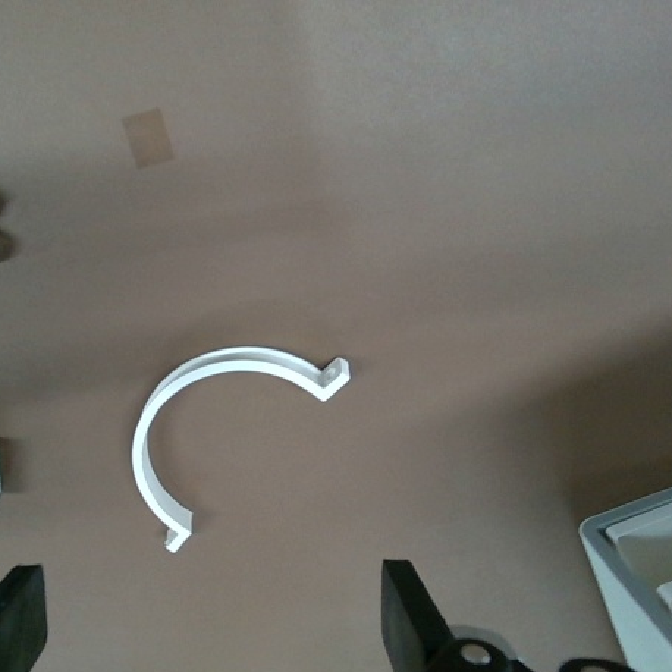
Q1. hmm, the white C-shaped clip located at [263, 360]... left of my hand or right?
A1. right

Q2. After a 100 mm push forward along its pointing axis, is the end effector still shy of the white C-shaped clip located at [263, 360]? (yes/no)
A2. Yes.

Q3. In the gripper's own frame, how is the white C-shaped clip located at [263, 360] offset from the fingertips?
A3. Right 17 mm / up 41 mm / forward 234 mm.

